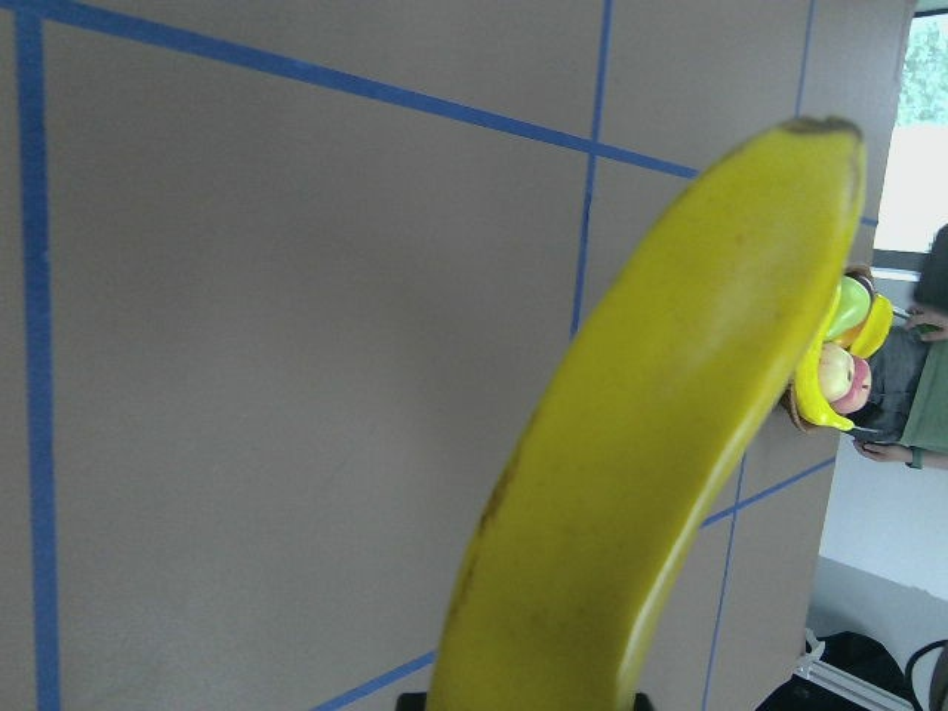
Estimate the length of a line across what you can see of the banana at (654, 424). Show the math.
Actual span ≈ 3.4 cm
Edges: (554, 374), (736, 465)
Span in the image = √((736 − 554)² + (465 − 374)²) = 203 px
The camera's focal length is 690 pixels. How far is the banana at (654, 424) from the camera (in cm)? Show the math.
Depth = focal length × actual span / span in the image = 690 × 3.4 / 203 = 11.6 cm
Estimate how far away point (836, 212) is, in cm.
12.2
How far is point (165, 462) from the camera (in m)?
0.353
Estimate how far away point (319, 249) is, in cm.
39.5
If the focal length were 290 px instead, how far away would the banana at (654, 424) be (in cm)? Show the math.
Depth = focal length × actual span / span in the image = 290 × 3.4 / 203 = 4.9 cm
